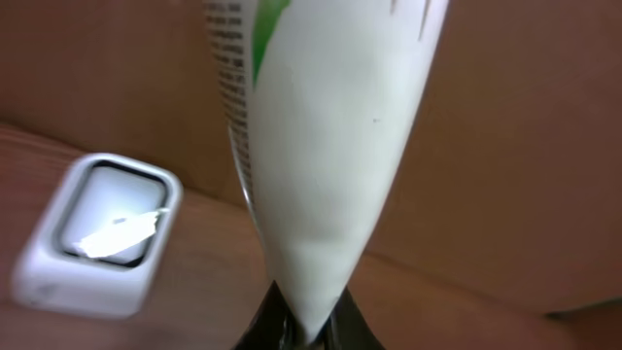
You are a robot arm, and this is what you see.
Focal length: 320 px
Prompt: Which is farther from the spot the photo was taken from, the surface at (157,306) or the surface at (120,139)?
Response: The surface at (120,139).

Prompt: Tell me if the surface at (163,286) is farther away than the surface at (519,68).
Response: Yep.

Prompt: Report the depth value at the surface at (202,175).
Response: Around 40.9cm.

